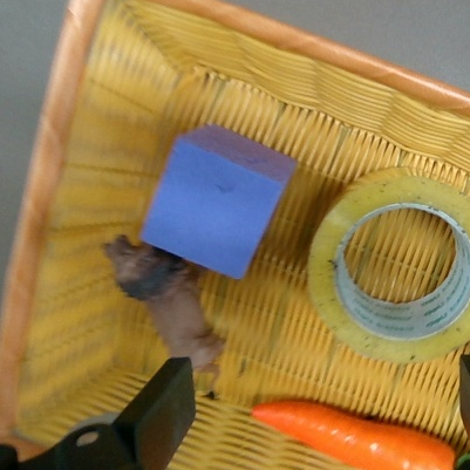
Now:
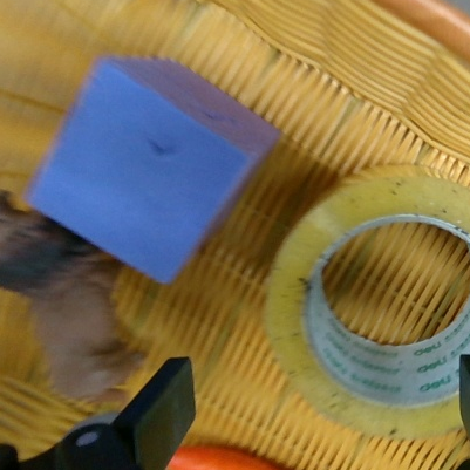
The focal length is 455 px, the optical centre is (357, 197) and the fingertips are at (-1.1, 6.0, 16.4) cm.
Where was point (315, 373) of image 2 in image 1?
[351, 324]
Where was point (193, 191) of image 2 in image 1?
[249, 214]
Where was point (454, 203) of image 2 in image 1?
[424, 191]
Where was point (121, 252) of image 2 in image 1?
[208, 262]
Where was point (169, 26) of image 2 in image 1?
[205, 99]
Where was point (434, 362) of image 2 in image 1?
[435, 307]
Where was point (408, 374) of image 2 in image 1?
[418, 318]
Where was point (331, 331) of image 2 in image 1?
[357, 297]
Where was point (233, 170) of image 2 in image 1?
[273, 195]
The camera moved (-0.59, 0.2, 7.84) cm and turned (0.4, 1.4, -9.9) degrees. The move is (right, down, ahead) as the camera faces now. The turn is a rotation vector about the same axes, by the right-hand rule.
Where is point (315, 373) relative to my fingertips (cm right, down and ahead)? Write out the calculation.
Match in image 1: (351, 324)
Lens distortion: small
Without the rotation = (351, 324) rotated by (-0.4, -1.4, 9.9) degrees = (318, 324)
Parallax in y = 324 - 373 = -49 px
Pixels from centre = 324 - 197 = 127 px
Depth = (focal length × move down - pixels from centre × move ahead) / parallax = (455 × 0.2 - 127 × 7.84) / (-49) = (91 - 995.68) / (-49) = -904.68 / (-49) = 18.5 cm
Right of the camera = (x - centre x) × depth / focal length = (315 - 357) × 18.5 / 455 = -1.7 cm
Down from the camera = (y - centre y) × depth / focal length = (373 - 197) × 18.5 / 455 = 7.2 cm
Offset = (right, down, depth) - fingertips = (-1.7, 7.2, 18.5) - (-1.1, 6.0, 16.4) = (-0.6, 1.2, 2.1) cm
Between the fingers? no
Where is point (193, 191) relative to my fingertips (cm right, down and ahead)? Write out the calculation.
Match in image 1: (249, 214)
Lens distortion: small
Without the rotation = (249, 214) rotated by (-0.4, -1.4, 9.9) degrees = (236, 197)
Parallax in x = 236 - 193 = 43 px
Pixels from centre = 236 - 357 = -121 px
Depth = (focal length × move right - pixels from centre × move ahead) / parallax = (455 × (-0.59) - (-121) × 7.84) / 43 = (-268.45 - (-948.64)) / 43 = 680.19 / 43 = 15.8 cm
Right of the camera = (x - centre x) × depth / focal length = (193 - 357) × 15.8 / 455 = -5.7 cm
Down from the camera = (y - centre y) × depth / focal length = (191 - 197) × 15.8 / 455 = -0.2 cm
Offset = (right, down, depth) - fingertips = (-5.7, -0.2, 15.8) - (-1.1, 6.0, 16.4) = (-4.6, -6.2, -0.6) cm
Between the fingers? no
